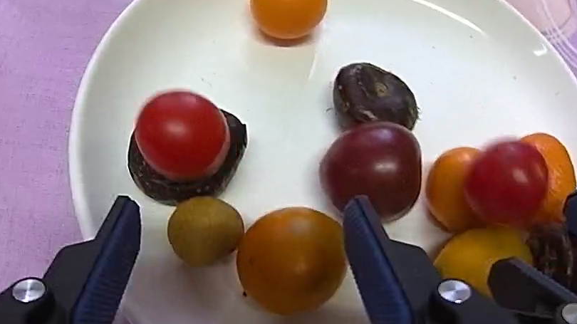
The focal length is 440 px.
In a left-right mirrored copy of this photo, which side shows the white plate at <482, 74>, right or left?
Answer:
left
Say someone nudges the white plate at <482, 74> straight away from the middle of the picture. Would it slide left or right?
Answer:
right
